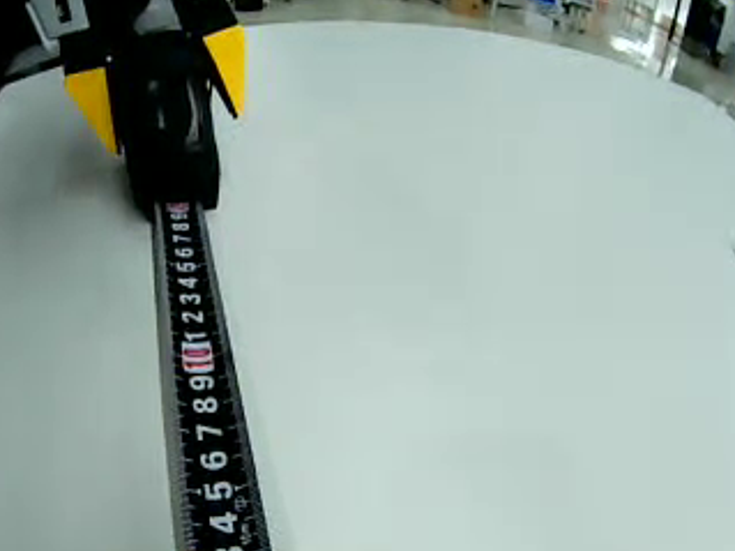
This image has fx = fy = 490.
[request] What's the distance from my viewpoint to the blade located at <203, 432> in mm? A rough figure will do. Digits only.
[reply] 135
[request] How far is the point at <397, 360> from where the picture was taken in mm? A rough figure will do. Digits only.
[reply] 176
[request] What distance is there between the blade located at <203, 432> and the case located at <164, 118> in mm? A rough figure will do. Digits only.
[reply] 152
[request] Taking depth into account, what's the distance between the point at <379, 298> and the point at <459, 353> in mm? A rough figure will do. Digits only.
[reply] 39
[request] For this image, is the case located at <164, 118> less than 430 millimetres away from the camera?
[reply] yes
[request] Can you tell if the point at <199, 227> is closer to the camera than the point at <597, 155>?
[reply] yes
